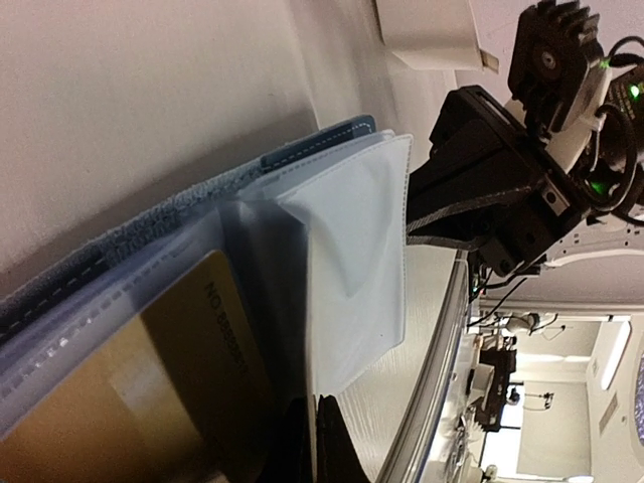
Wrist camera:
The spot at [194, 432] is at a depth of 6.4 centimetres.
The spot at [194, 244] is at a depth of 6.7 centimetres.
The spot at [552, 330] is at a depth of 314.3 centimetres.
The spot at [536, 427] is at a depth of 380.4 centimetres.
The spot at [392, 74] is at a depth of 21.8 centimetres.
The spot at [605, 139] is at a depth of 15.2 centimetres.
